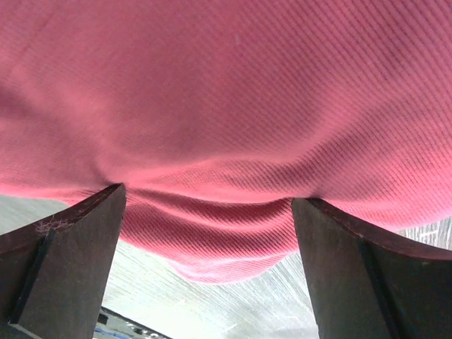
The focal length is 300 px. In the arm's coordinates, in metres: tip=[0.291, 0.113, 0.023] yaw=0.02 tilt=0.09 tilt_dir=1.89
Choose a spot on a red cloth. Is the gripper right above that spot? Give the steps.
Red cloth: pixel (231, 96)
Spot straight below the gripper: (207, 192)
Error right in the picture: about 0.008 m
Error up in the picture: about 0.061 m
Picture right, in the arm's axes = (cos(yaw), sin(yaw)) = (cos(0.02), sin(0.02)) = (1.000, 0.020)
Picture up, in the arm's axes = (-sin(yaw), cos(yaw)) = (-0.020, 1.000)
Move = error right * picture right + error up * picture up = 0.008 * (1.000, 0.020) + 0.061 * (-0.020, 1.000) = (0.007, 0.061) m
Target = tip + move = (0.291, 0.113) + (0.007, 0.061) = (0.298, 0.174) m
Length of the move = sqrt(0.007^2 + 0.061^2) = 0.061 m
Lined up (within 0.02 m)? 0.061 >= 0.02, so no
